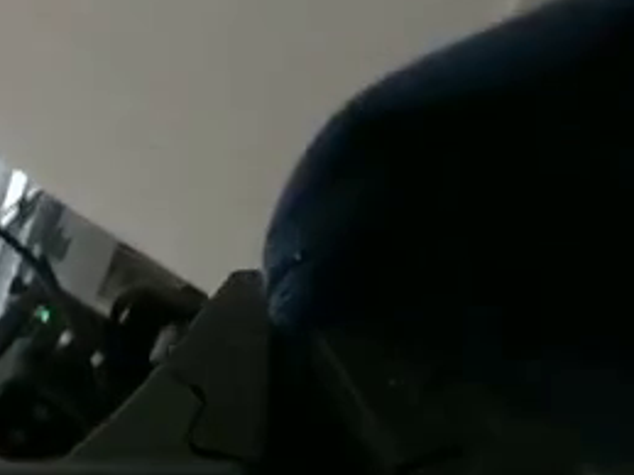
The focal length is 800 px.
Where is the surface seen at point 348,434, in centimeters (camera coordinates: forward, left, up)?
(7.4, -0.2, -1.8)

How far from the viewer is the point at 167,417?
0.213 ft

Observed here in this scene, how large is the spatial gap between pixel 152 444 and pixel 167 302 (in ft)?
1.300

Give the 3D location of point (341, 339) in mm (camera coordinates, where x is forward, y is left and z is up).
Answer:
(83, -2, -10)

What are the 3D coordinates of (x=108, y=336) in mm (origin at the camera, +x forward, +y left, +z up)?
(432, 116, -55)

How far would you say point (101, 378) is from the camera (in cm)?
40.6

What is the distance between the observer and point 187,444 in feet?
0.202

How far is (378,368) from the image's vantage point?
0.254 ft

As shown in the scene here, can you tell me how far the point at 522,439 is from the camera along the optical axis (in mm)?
66

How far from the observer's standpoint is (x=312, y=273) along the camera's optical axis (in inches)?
3.99

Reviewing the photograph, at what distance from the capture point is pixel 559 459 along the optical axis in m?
0.063

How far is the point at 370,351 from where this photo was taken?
81 millimetres

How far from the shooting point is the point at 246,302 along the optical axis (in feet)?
0.304
